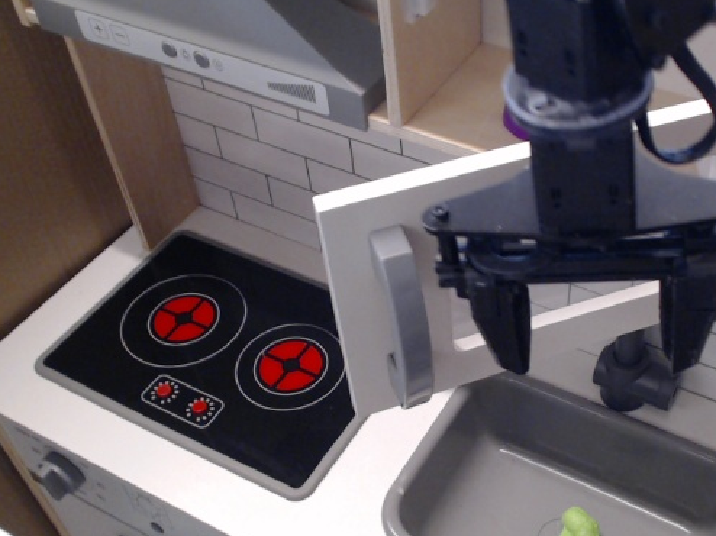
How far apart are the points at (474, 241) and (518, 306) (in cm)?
3.1
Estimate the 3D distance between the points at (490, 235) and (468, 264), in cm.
1.6
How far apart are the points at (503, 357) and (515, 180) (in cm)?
6.2
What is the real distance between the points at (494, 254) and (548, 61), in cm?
7.4
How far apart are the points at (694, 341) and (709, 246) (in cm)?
3.6
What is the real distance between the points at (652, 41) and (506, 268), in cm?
9.2
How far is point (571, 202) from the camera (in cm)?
25.4
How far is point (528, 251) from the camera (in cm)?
28.6
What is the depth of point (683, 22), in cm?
22.2
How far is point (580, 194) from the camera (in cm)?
25.1
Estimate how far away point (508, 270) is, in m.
0.282
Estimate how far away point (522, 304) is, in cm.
31.4
